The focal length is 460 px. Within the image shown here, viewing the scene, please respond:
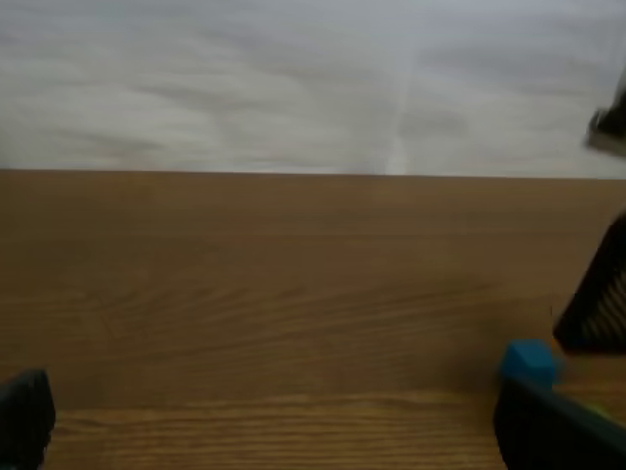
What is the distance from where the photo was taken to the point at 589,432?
75mm

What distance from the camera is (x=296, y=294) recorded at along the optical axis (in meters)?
0.407

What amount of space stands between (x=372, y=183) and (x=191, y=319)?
0.362 m

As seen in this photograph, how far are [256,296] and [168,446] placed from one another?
155 millimetres

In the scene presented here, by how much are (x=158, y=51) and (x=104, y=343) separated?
360mm

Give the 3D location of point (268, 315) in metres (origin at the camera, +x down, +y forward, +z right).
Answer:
(0.066, 0.379, -0.038)

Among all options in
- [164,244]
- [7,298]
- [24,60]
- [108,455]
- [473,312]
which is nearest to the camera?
[108,455]

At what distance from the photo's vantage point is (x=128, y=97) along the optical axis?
0.546m

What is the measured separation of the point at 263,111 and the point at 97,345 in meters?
0.374

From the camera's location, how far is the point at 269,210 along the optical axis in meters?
0.538

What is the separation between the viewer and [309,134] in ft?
2.044

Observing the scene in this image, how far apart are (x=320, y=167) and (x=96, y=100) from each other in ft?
1.002

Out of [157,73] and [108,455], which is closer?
[108,455]

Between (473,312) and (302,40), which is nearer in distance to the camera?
(473,312)

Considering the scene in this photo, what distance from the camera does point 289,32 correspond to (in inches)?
21.64

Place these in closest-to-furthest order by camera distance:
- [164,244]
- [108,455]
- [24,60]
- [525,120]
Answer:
[108,455], [164,244], [24,60], [525,120]

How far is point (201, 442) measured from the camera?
0.270 m

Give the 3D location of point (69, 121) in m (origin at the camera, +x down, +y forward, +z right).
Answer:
(-0.141, 0.544, -0.303)

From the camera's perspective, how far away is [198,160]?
0.610 m

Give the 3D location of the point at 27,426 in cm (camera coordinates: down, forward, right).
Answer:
(3.7, 8.4, -5.5)

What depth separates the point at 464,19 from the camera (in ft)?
1.920

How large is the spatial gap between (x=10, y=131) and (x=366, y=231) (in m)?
0.448
